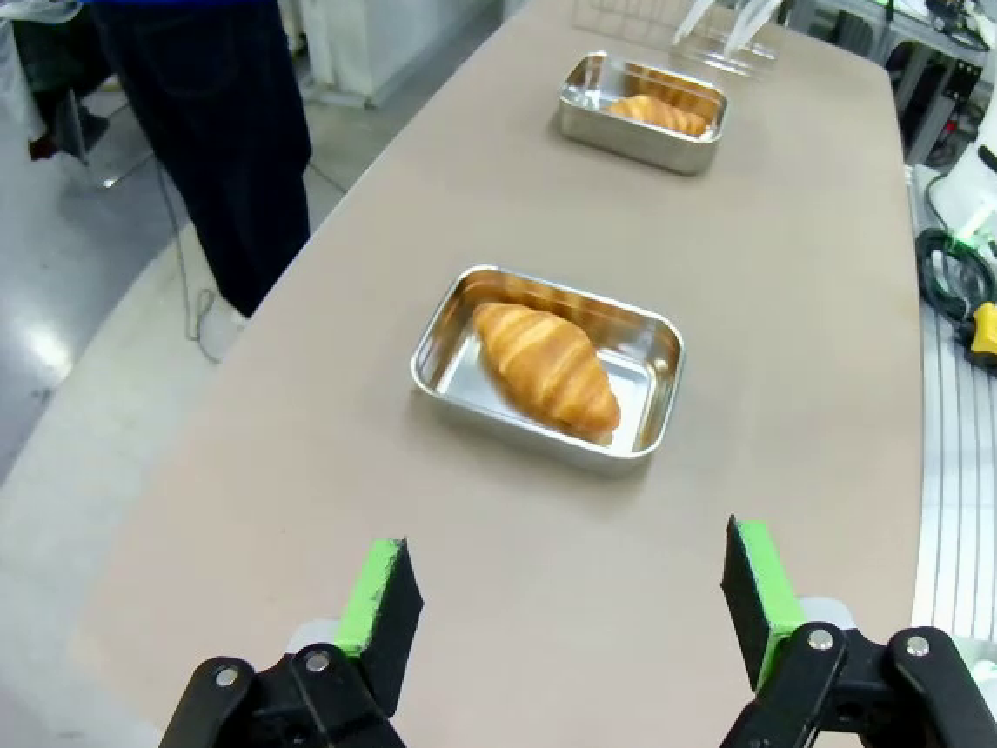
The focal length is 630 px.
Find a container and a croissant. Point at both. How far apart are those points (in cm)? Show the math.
Container: pixel (639, 347), depth ≈ 50.9 cm
Croissant: pixel (543, 357), depth ≈ 46.7 cm
Offset across the image ≈ 7.7 cm
Depth offset = 50.9 - 46.7 = 4.2 cm
Distance = √(offset across the image² + depth offset²) = √(7.7² + 4.2²) = 8.8 cm
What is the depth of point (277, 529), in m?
0.41
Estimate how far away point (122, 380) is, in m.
1.45
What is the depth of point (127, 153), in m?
1.92
